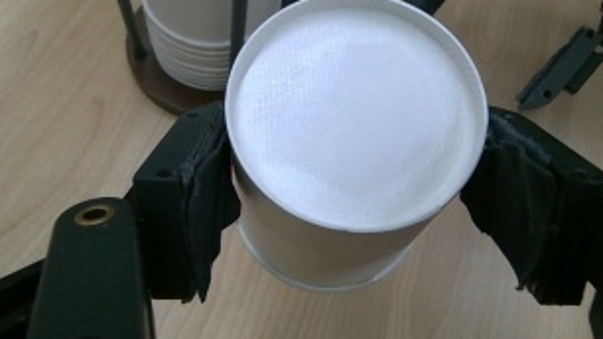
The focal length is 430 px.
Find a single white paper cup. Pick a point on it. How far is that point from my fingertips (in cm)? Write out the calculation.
Where the fingertips would meet: pixel (341, 156), depth ≈ 11.4 cm
Single white paper cup: pixel (353, 136), depth ≈ 8.7 cm
Ahead = object depth − fingertip depth = 8.7 − 11.4 = -2.7 cm
Right of the fingertips ≈ 0.0 cm
Down from the fingertips ≈ -0.6 cm
Straight-line distance = √(ahead² + right² + down²) = √((-2.7)² + 0.0² + (-0.6)²) = 2.8 cm
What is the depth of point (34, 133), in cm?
24.3
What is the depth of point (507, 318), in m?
0.239
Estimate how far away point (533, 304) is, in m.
0.245
